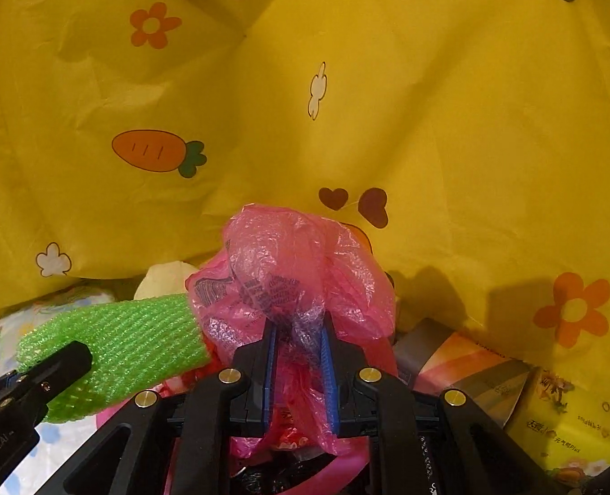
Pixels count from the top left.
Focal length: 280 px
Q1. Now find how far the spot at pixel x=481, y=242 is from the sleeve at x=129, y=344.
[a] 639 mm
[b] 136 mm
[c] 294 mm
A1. c

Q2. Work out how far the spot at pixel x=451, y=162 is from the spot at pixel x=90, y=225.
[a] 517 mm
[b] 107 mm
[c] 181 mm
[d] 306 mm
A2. a

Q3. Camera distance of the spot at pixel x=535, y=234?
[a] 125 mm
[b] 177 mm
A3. b

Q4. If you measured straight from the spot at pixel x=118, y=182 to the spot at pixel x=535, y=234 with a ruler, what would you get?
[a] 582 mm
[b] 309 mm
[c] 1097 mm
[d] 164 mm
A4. a

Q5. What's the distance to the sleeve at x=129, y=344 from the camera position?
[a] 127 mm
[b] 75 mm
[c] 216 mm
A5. a

